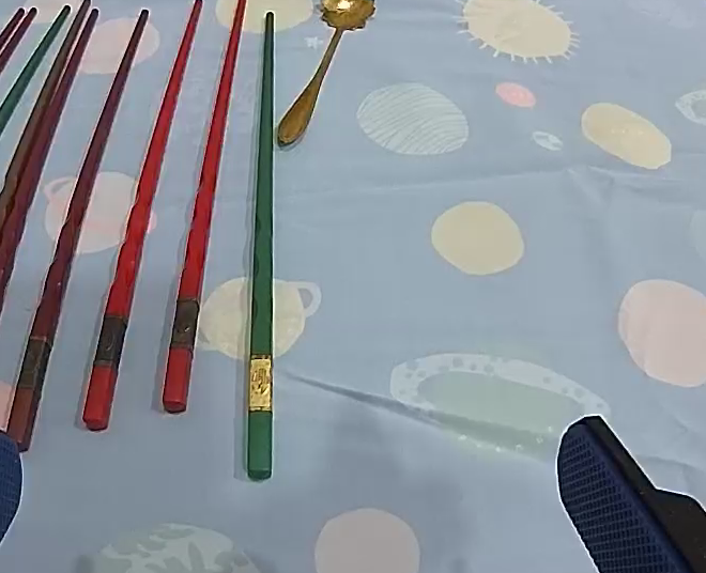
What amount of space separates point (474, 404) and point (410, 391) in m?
0.02

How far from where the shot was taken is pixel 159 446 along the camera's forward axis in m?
0.20

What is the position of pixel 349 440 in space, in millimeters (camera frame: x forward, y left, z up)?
(202, 1, -48)

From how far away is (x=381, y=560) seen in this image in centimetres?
18.1

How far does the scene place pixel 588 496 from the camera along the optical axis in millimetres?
106

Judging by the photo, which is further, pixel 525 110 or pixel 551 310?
pixel 525 110

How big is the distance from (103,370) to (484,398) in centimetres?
12.4

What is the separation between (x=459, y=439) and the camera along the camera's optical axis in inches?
8.05

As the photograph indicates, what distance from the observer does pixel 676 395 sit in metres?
0.22

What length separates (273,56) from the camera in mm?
305

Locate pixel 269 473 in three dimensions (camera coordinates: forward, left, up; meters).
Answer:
(0.190, 0.024, -0.056)

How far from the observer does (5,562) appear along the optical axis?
166 mm

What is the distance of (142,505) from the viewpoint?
183 mm

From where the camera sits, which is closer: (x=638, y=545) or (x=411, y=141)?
(x=638, y=545)

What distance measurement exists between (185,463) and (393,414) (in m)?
0.07

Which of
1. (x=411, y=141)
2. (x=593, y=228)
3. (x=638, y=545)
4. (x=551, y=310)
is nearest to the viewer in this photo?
(x=638, y=545)

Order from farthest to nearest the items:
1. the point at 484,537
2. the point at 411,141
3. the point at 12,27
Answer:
the point at 12,27 > the point at 411,141 > the point at 484,537

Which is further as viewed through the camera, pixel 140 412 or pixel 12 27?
pixel 12 27

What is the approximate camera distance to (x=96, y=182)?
254 millimetres

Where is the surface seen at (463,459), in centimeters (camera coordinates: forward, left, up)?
(20.1, -3.5, -5.4)

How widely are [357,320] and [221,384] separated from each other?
0.168 feet

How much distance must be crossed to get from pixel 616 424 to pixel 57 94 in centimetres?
27.5

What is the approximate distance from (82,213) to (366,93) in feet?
0.45
